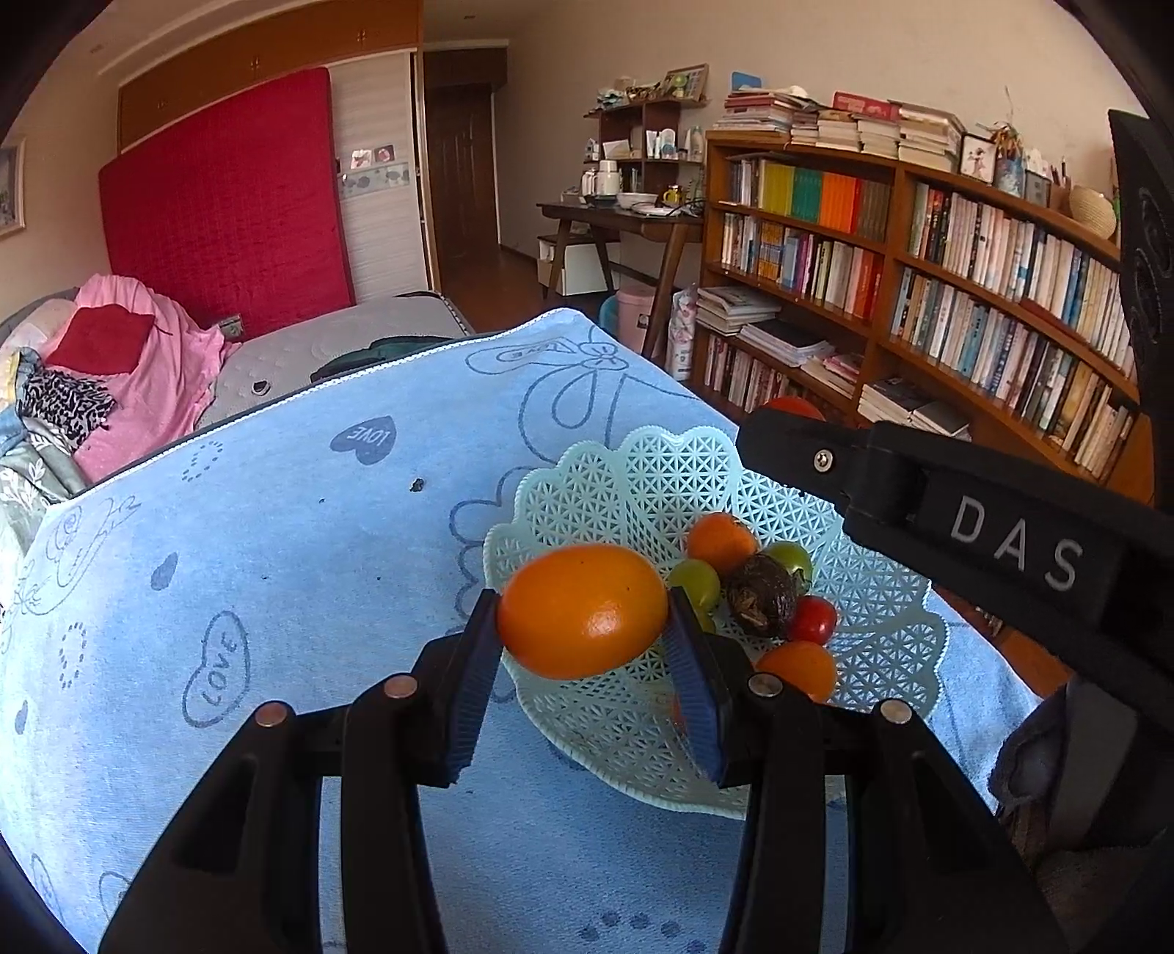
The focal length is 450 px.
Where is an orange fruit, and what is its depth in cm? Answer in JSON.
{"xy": [580, 610], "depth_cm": 10.1}
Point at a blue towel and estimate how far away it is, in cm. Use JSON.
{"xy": [291, 551], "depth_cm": 26.3}
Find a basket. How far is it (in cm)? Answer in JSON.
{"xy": [637, 494], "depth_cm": 26.3}
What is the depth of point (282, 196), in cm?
188.5
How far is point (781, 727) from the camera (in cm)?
6.5
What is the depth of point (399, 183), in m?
2.491
